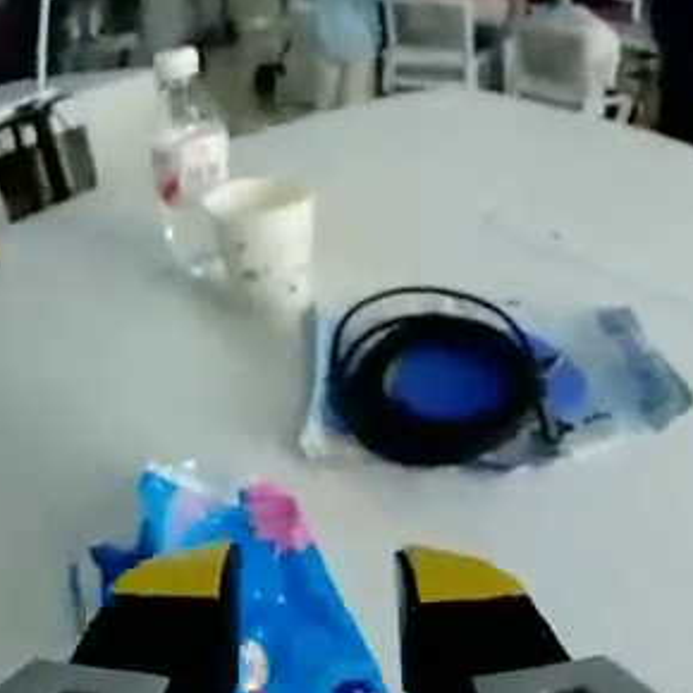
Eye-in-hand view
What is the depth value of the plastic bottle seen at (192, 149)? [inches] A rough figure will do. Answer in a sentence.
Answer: The estimated depth of the plastic bottle seen at (192, 149) from the camera is 13 inches.
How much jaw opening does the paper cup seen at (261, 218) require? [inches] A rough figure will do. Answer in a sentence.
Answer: In reality, the paper cup seen at (261, 218) is 2 inches wide.
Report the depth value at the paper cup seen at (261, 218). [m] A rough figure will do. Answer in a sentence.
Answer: From the viewpoint of this photo, the paper cup seen at (261, 218) is 0.29 metres away.
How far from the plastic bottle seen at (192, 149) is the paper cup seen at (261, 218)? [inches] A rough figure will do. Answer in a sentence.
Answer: The real-world distance between the paper cup seen at (261, 218) and the plastic bottle seen at (192, 149) is approximately 4 inches.
